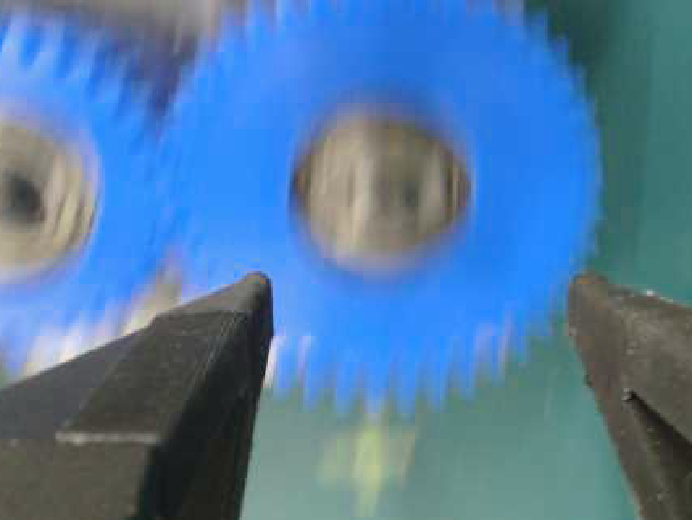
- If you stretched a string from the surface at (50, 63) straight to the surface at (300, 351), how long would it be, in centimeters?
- 7.3 centimeters
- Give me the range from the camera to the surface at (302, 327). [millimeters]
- 210 millimeters
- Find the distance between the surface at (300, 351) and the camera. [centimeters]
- 21.1 centimeters
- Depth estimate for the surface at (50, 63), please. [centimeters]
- 19.2 centimeters
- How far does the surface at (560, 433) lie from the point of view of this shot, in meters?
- 0.289 meters
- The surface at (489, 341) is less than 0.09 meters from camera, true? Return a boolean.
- false
